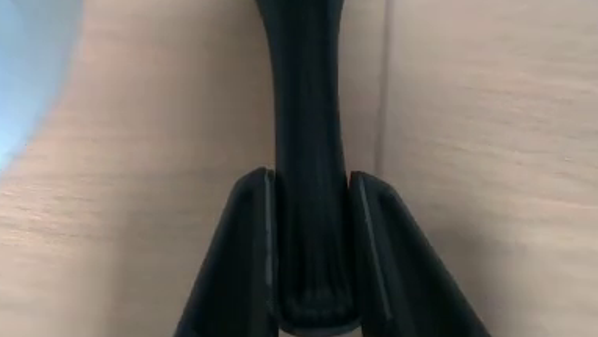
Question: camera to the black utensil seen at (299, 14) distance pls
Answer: 13.6 centimetres.

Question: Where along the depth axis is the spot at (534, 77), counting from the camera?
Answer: 15.5 centimetres.

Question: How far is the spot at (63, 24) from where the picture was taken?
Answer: 15.5 centimetres.

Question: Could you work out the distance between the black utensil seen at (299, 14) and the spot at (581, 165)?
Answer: 8.6 centimetres.

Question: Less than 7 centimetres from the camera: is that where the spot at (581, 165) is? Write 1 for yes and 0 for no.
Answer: 0

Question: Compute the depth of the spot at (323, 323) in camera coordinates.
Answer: 10.7 centimetres.

